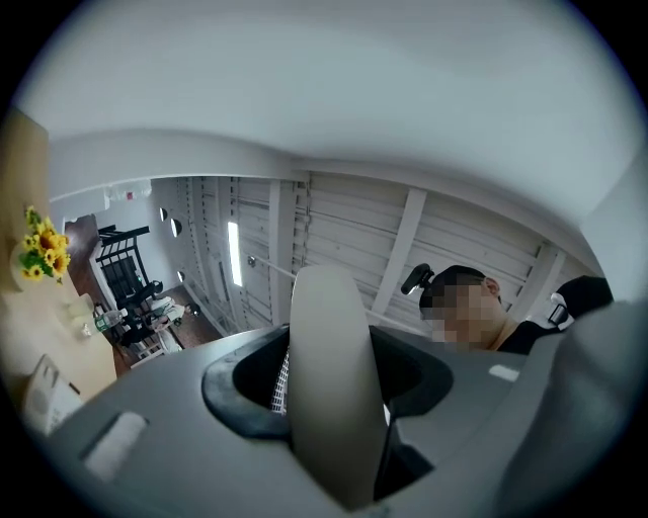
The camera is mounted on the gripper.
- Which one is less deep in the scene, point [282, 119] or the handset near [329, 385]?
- The handset near [329, 385].
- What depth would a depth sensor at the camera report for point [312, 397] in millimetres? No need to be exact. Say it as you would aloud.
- Seventy-two millimetres.
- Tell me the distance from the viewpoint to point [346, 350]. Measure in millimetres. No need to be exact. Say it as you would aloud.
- Ninety-one millimetres.
